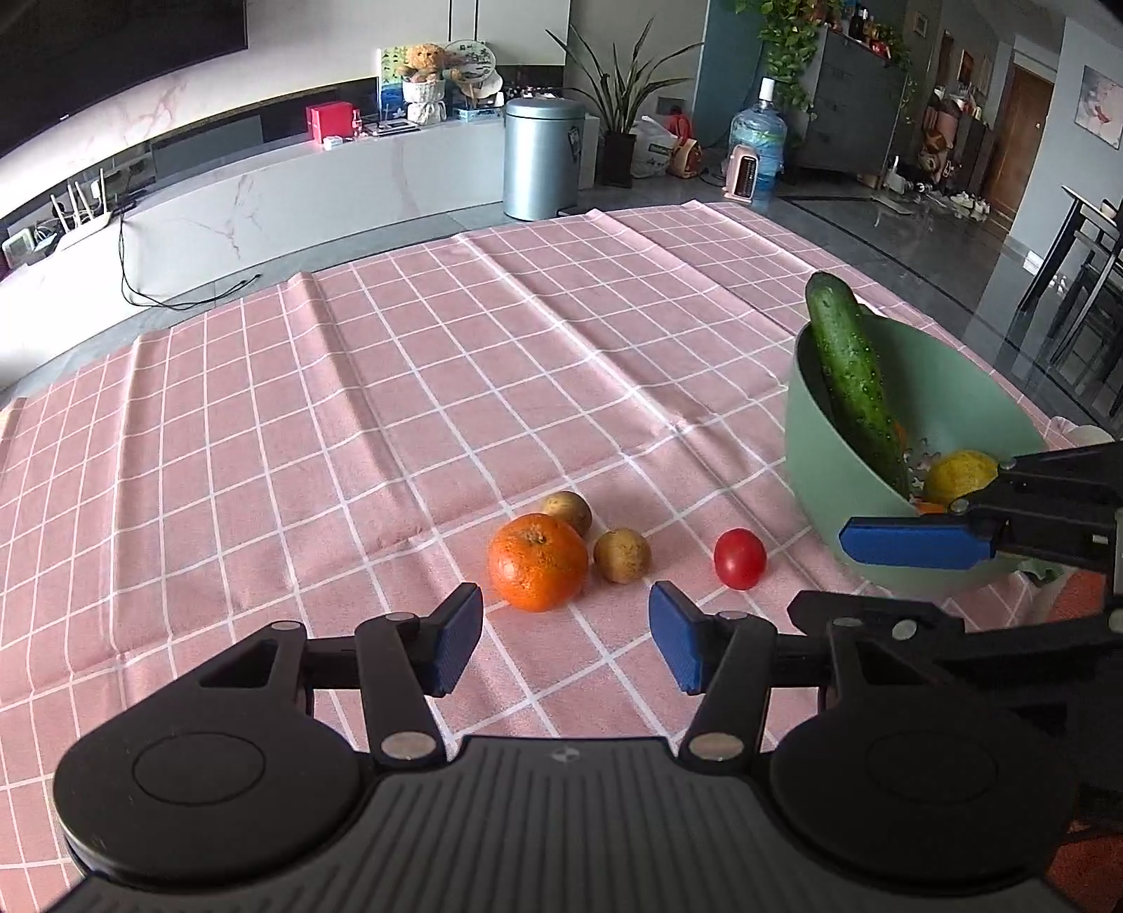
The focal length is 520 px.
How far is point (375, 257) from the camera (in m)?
0.468
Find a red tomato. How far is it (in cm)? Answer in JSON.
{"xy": [739, 559], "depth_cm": 23.8}
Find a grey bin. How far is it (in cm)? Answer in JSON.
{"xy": [545, 159], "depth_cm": 141.2}
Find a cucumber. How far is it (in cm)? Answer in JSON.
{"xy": [850, 380], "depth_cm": 25.8}
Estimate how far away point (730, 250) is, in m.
0.542
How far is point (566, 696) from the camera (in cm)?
20.8
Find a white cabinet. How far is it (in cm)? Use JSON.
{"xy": [316, 190], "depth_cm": 129.3}
